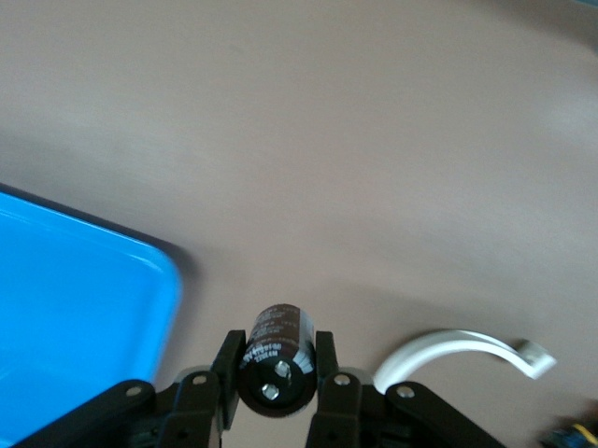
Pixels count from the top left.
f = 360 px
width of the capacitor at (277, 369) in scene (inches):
1.1
